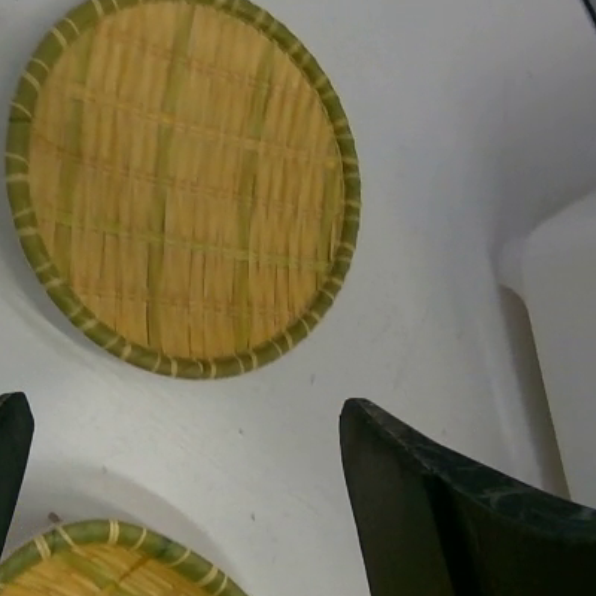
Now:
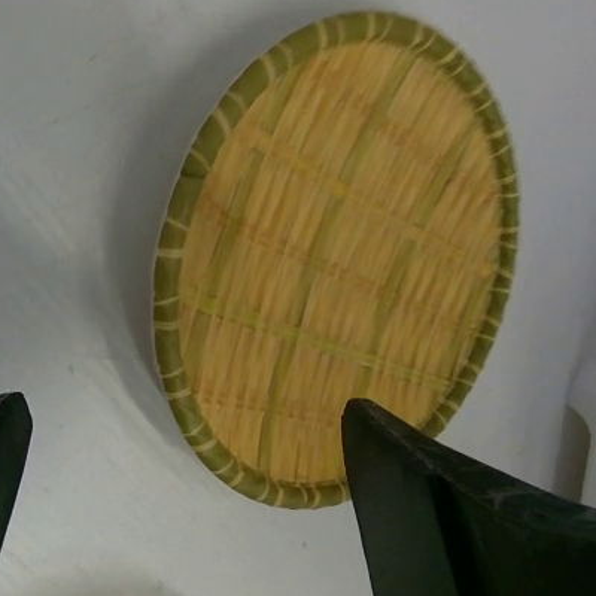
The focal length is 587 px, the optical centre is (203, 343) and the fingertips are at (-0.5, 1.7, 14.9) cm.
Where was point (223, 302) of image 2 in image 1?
[80, 216]
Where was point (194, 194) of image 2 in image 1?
[24, 134]
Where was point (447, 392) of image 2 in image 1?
[329, 271]
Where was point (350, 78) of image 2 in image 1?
[141, 32]
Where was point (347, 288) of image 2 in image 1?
[202, 197]
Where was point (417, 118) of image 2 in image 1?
[218, 51]
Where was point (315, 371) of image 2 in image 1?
[190, 268]
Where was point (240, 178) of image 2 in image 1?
[67, 121]
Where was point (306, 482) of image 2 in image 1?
[202, 357]
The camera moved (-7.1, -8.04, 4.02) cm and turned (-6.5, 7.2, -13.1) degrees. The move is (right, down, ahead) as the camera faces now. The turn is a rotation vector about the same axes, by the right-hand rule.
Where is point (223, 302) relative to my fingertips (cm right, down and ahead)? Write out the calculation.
Same point in image 1: (80, 216)
Lens distortion: small
Without the rotation = (80, 216) rotated by (6.5, -7.2, 13.1) degrees = (38, 104)
Shift in y = 104 - 302 = -198 px
Pixels from centre = 104 - 343 = -239 px
Depth = (focal length * move down - pixels from centre * move ahead) / shift = (587 * (-8.04) - (-239) * 4.02) / (-198) = (-4719.48 - (-960.78)) / (-198) = -3758.7 / (-198) = 19.0 cm
Right of the camera = (x - centre x) * depth / focal length = (223 - 203) * 19.0 / 587 = 0.6 cm
Down from the camera = (y - centre y) * depth / focal length = (302 - 343) * 19.0 / 587 = -1.3 cm
From the fingertips = (right, down, depth) - fingertips = (0.6, -1.3, 19.0) - (-0.5, 1.7, 14.9) = (1.1, -3.0, 4.1) cm
Would closing now pinch that exact spot? no
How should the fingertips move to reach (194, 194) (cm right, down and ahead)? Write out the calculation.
Same point in image 1: (24, 134)
Lens distortion: small
Without the rotation = (24, 134) rotated by (6.5, -7.2, 13.1) degrees = (-5, -4)
Shift in x = -5 - 194 = -199 px
Pixels from centre = -5 - 203 = -208 px
Depth = (focal length * move right - pixels from centre * move ahead) / shift = (587 * (-7.1) - (-208) * 4.02) / (-199) = (-4167.7 - (-836.16)) / (-199) = -3331.54 / (-199) = 16.7 cm
Right of the camera = (x - centre x) * depth / focal length = (194 - 203) * 16.7 / 587 = -0.3 cm
Down from the camera = (y - centre y) * depth / focal length = (194 - 343) * 16.7 / 587 = -4.2 cm
From the fingertips = (right, down, depth) - fingertips = (-0.3, -4.2, 16.7) - (-0.5, 1.7, 14.9) = (0.2, -5.9, 1.8) cm
Would closing now pinch that exact spot? no
